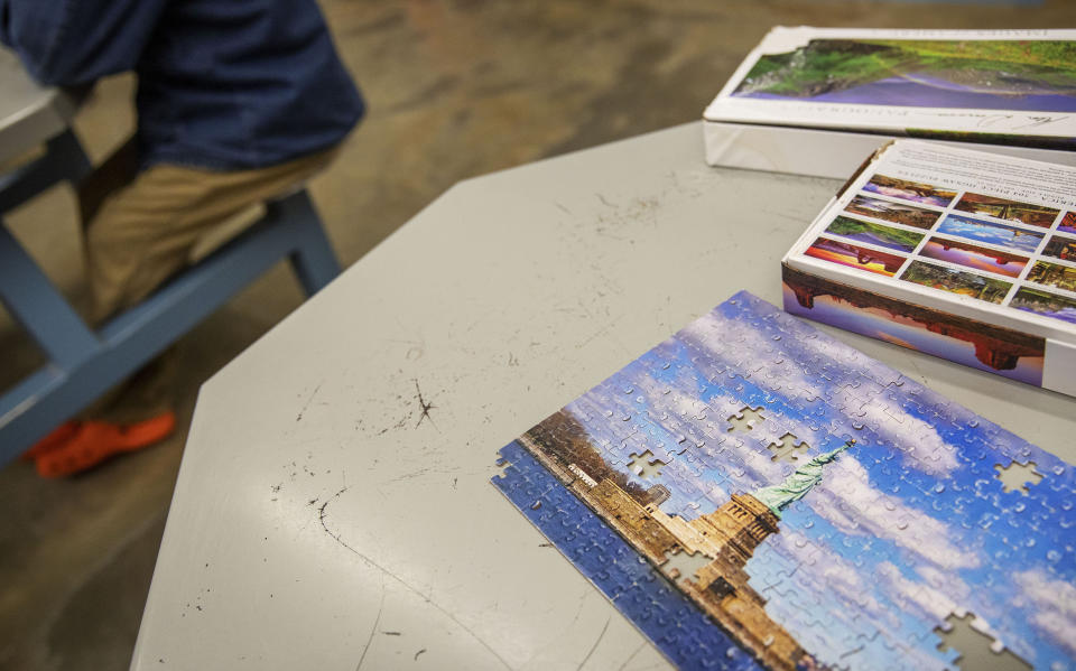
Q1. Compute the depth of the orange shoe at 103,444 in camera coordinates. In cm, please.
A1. around 163.2 centimeters

